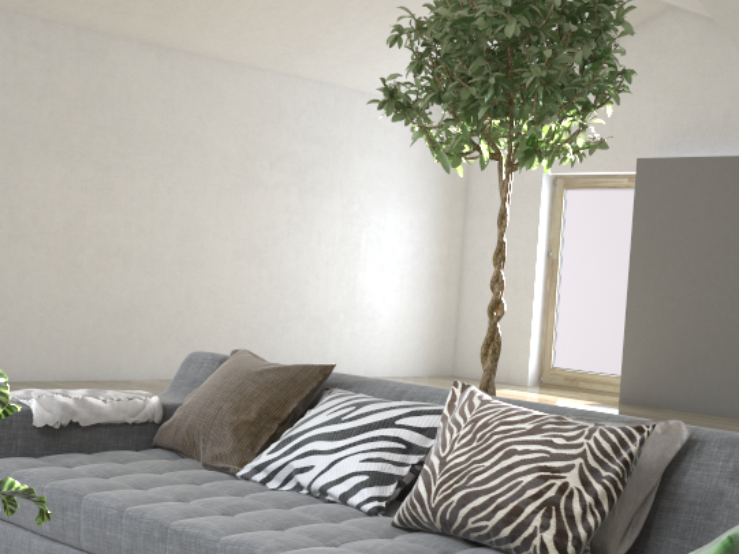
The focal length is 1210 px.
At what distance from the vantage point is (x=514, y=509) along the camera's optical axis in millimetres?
2462

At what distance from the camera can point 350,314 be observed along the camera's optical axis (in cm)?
1175

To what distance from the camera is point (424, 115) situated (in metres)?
3.78

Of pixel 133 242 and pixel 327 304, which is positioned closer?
pixel 133 242

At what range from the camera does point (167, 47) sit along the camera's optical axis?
10.1m

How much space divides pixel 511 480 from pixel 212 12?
25.5ft

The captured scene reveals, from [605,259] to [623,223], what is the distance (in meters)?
0.40

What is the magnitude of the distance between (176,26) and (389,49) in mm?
2090

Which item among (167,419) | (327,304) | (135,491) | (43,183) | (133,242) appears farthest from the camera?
(327,304)

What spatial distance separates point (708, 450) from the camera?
265cm

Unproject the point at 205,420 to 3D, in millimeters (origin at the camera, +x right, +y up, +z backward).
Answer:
(-468, -412, -3454)

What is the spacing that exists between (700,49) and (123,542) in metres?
9.38

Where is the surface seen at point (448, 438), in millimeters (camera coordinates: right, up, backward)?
(177, -363, -2708)

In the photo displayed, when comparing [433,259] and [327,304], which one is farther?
[433,259]

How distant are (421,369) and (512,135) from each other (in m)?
9.06

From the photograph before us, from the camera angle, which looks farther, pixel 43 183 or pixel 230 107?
pixel 230 107

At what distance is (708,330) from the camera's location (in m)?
10.5

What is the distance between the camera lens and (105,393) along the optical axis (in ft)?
12.0

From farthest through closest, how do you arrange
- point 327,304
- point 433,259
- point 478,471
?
point 433,259, point 327,304, point 478,471

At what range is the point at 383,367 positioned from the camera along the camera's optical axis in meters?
12.1

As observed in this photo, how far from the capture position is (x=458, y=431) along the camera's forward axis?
2.70 metres

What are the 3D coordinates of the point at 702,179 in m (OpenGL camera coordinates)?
(2.91, 0.85, -10.60)

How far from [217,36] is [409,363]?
13.3 feet
